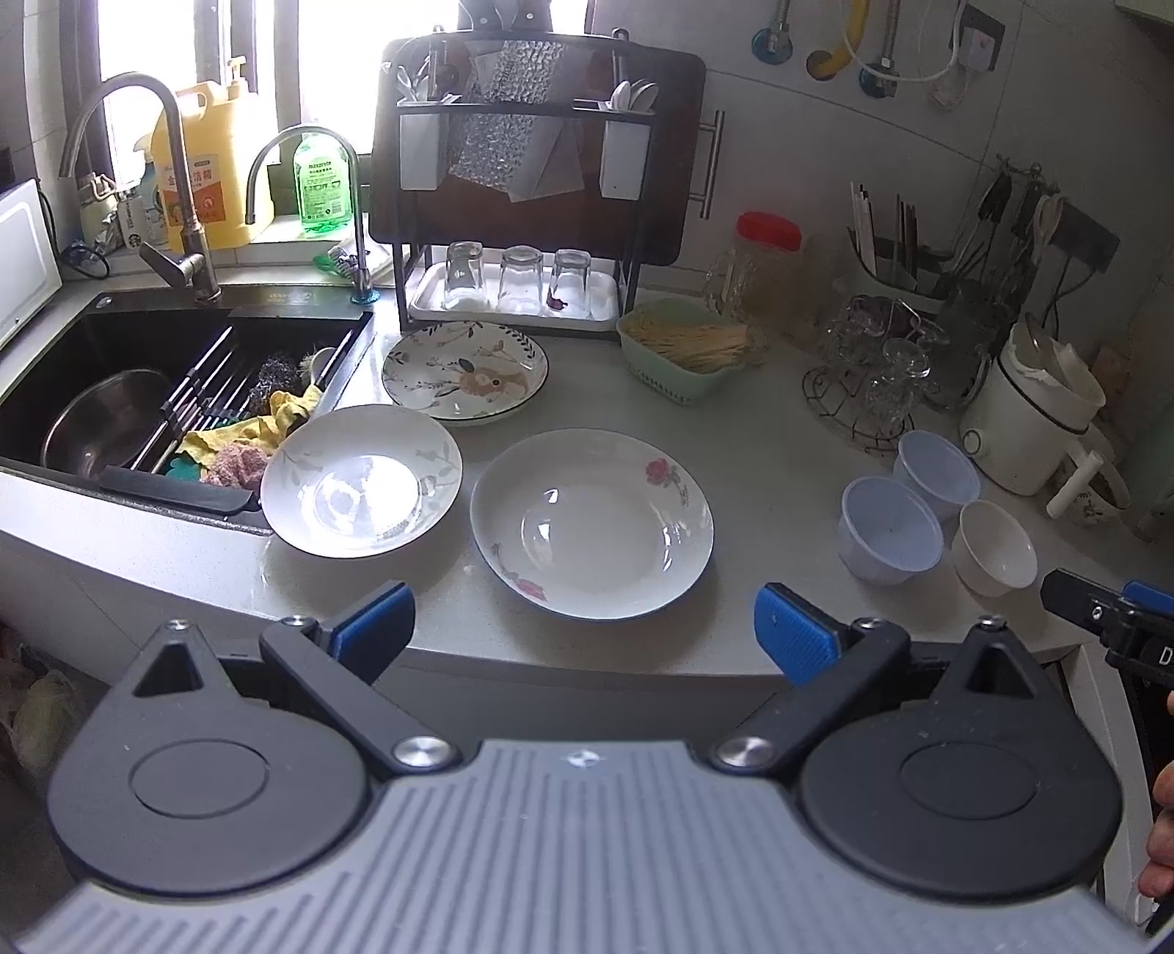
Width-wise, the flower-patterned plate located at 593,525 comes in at 20 centimeters.
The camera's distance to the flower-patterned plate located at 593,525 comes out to 48 centimeters.
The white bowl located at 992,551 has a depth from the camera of 50 centimeters.
